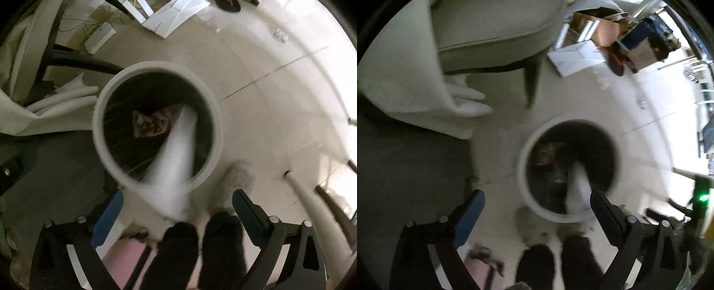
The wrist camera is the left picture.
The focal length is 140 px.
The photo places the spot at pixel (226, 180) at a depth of 0.461 m.
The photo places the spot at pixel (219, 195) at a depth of 0.458 m.
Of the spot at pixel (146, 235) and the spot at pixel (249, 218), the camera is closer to the spot at pixel (249, 218).
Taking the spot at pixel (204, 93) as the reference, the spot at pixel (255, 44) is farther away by 0.134 m.
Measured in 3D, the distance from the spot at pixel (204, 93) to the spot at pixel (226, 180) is 0.368 m.
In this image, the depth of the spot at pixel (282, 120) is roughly 0.370 m.
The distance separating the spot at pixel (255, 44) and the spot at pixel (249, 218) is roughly 0.524 m.
